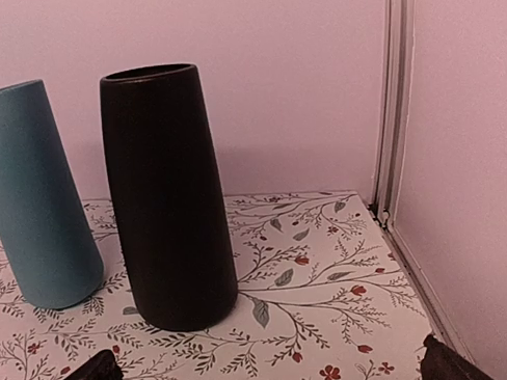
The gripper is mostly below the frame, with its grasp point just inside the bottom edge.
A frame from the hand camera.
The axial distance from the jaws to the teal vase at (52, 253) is 163 mm.
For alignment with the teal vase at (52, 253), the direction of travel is left.
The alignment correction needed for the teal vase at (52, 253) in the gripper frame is 193 mm left and 82 mm down.
